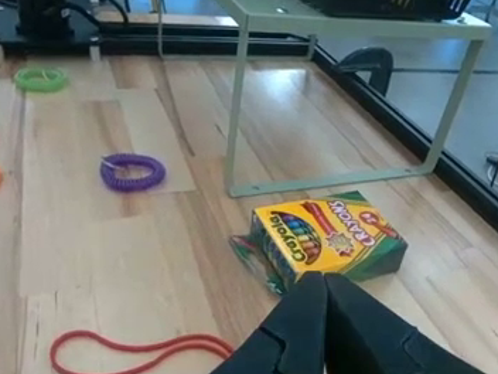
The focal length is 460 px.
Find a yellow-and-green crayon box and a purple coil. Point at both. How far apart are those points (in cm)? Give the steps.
Yellow-and-green crayon box: pixel (328, 234), depth ≈ 33.7 cm
Purple coil: pixel (118, 160), depth ≈ 40.4 cm
Offset across the image ≈ 18.9 cm
Depth offset = 40.4 − 33.7 = 6.7 cm
Straight-line distance = √(offset across the image² + depth offset²) = √(18.9² + 6.7²) = 20.1 cm
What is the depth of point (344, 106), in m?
0.589
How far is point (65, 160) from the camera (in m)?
0.400
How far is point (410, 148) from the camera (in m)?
0.519
